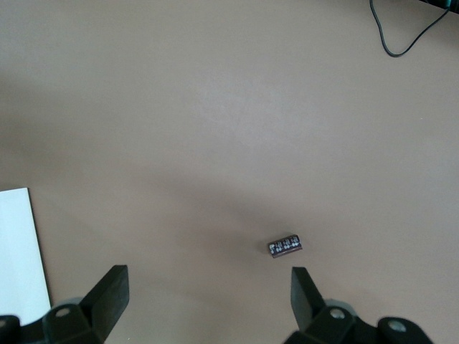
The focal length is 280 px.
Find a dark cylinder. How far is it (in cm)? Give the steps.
Position in the image: (285, 246)
Endpoints: (269, 251), (300, 240)
Apparent size = √((300 − 269)² + (251 − 240)²) = 33 px
Real size ≈ 6.4 cm
Depth = focal length × real size / apparent size = 280 × 6.4 / 33 = 54.3 cm
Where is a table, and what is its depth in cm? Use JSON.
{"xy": [214, 107], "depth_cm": 54.8}
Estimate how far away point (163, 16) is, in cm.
53.7
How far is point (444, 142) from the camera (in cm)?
52.7
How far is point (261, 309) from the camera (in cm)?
58.3
